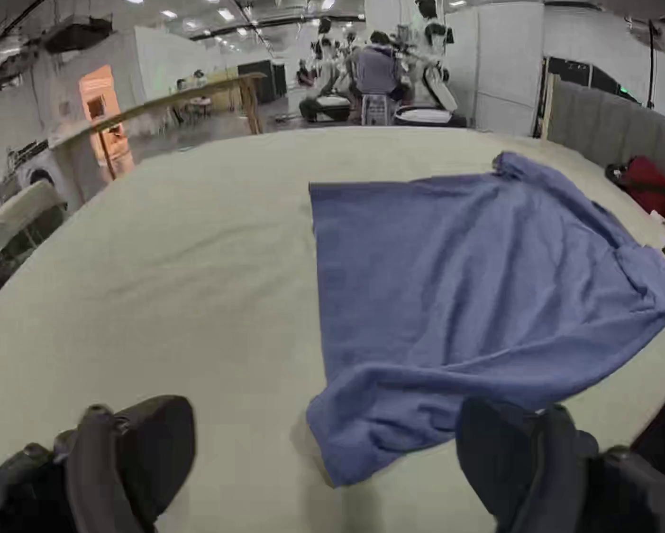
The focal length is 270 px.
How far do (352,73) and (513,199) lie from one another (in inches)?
123.17

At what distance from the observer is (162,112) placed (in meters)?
4.903

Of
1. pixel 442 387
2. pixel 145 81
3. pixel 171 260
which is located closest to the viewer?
pixel 442 387

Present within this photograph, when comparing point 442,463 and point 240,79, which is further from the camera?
point 240,79

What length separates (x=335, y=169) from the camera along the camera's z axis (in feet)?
1.826

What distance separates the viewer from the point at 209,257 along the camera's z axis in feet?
1.059

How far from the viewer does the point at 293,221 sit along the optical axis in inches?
14.97

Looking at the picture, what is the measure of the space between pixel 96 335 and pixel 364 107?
3.222 m

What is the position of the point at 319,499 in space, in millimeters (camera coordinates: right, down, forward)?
(-7, 142, 123)

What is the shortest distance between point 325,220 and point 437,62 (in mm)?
2501

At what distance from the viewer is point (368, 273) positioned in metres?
0.280

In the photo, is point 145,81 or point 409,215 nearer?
point 409,215

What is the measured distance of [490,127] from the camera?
264.5 cm

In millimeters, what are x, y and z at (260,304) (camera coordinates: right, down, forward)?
(-69, 37, 253)

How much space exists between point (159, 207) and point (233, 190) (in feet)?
0.558

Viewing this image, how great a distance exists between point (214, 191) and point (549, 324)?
1.946 ft

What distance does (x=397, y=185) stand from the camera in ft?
1.372

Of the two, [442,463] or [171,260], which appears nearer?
[442,463]

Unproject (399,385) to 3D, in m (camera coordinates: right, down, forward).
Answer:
(0.048, 0.085, 0.177)

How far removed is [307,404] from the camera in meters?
0.176

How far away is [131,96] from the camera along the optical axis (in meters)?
4.337

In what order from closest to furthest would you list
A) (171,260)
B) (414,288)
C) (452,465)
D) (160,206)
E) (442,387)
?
(452,465) → (442,387) → (414,288) → (171,260) → (160,206)

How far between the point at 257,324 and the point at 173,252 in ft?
0.672
